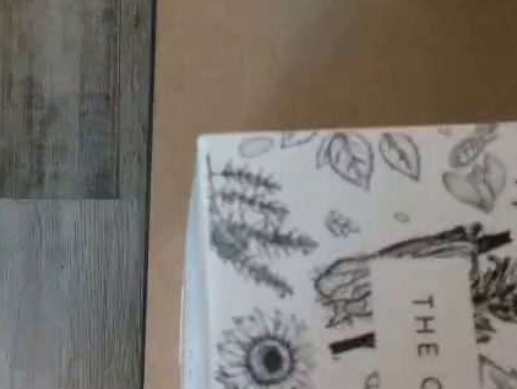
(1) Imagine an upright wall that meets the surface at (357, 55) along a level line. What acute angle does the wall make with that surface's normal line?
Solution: 0°.
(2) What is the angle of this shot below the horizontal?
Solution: 80°.
